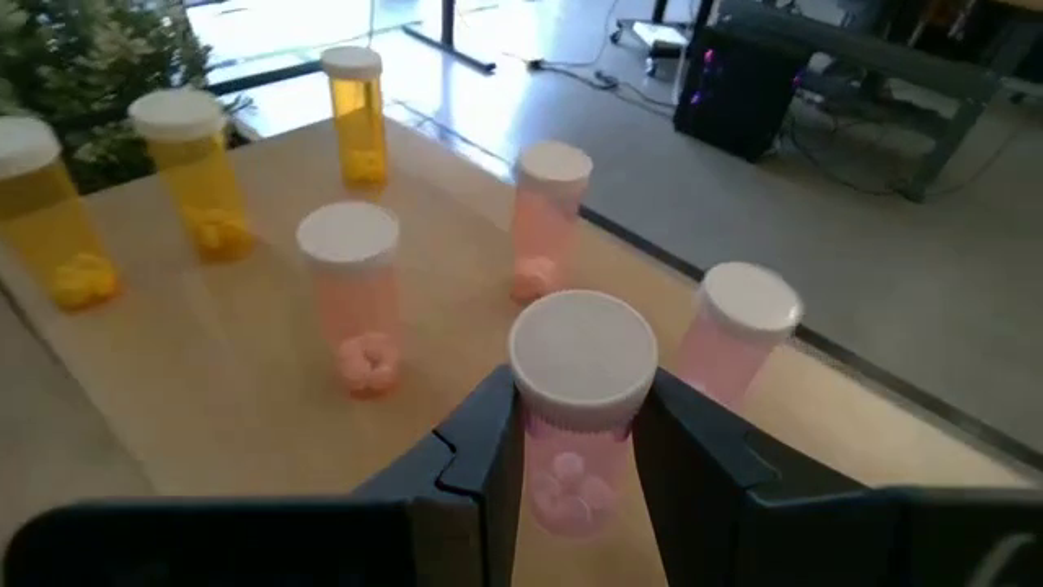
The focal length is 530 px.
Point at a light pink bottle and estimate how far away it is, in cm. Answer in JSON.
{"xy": [752, 308], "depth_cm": 13.8}
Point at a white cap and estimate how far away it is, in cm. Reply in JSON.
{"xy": [580, 341], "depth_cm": 9.1}
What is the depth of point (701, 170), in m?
2.341
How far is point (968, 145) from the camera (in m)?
2.905
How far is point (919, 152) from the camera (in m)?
2.686
